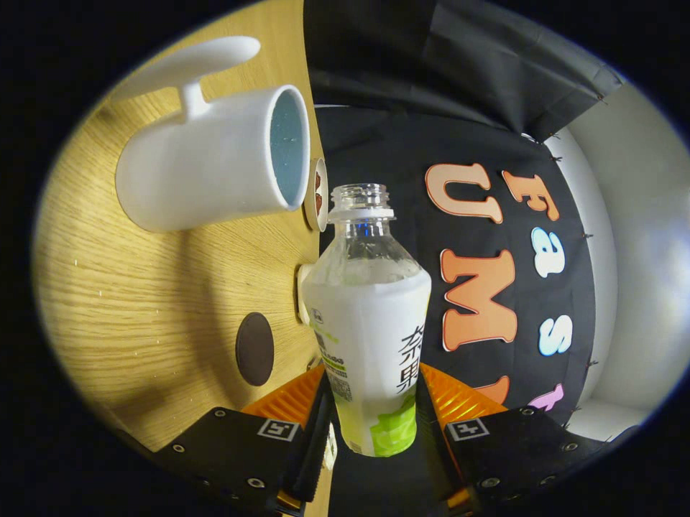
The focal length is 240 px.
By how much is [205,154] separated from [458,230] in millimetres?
807

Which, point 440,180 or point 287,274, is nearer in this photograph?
point 287,274

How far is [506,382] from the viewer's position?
587 millimetres

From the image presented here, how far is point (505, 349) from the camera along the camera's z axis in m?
0.62

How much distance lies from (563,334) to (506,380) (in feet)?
1.31

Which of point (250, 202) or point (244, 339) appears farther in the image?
point (244, 339)

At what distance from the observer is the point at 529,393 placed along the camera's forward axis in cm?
56.8

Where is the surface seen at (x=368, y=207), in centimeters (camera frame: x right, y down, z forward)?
(0.9, -2.4, 9.7)

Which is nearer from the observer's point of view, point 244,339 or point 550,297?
point 244,339

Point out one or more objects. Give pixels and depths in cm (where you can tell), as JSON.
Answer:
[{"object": "round disc", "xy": [319, 194]}, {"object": "small dark round coaster", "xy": [254, 349], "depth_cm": 25.3}, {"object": "clear plastic bottle", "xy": [369, 317]}, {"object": "white cup", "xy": [212, 169], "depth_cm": 7.6}, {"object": "wooden worktop", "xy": [146, 309]}]

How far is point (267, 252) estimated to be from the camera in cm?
32.7

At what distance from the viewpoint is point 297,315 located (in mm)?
423

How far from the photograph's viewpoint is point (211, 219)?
0.358 feet

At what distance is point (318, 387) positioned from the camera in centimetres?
10.9

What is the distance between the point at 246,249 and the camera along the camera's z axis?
27.1cm

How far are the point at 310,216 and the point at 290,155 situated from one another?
0.37m

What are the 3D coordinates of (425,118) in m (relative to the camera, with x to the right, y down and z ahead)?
(0.361, -0.789, 0.905)

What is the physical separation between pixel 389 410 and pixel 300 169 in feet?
0.56
